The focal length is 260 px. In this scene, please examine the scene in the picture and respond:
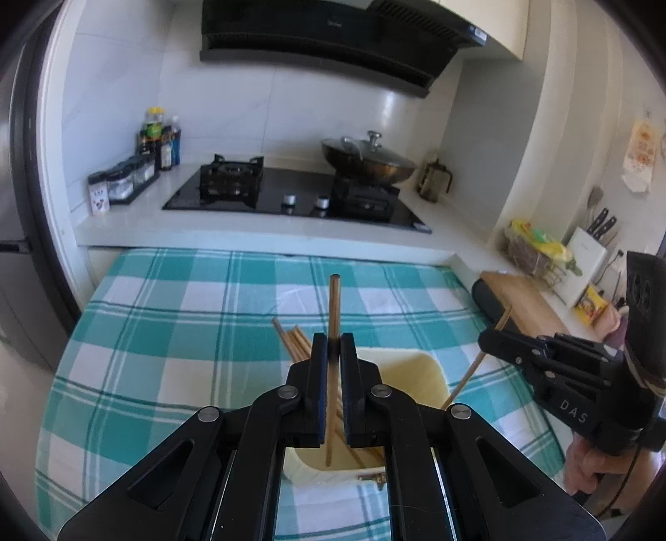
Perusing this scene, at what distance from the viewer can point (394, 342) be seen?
0.439m

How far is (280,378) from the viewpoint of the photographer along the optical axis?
0.339m

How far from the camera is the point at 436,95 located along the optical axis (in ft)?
2.857

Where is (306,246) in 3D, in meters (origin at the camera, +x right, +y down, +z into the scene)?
(-0.055, -0.065, 0.568)

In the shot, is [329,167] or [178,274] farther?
[329,167]

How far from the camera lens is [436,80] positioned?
0.824 meters

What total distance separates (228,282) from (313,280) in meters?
0.172

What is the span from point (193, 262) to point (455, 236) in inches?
29.59

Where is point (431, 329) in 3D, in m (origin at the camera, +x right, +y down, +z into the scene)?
(0.201, 0.108, 0.482)

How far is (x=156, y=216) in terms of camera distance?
0.502 metres

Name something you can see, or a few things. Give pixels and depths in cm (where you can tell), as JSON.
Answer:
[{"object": "knife block", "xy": [589, 258]}, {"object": "cream plastic container", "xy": [421, 367], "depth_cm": 26.5}, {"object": "teal checked tablecloth", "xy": [175, 333], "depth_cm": 34.9}, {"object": "black gas hob", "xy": [291, 196], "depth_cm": 63.5}]

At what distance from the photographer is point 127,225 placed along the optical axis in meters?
0.450

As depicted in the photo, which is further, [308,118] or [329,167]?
[329,167]

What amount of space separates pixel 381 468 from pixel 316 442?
15.0cm

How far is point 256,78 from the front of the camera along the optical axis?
734mm

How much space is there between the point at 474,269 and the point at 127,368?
77.2 cm

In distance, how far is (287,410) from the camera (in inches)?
2.74

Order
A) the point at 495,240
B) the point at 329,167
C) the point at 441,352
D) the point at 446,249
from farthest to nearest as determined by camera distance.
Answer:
1. the point at 329,167
2. the point at 495,240
3. the point at 446,249
4. the point at 441,352
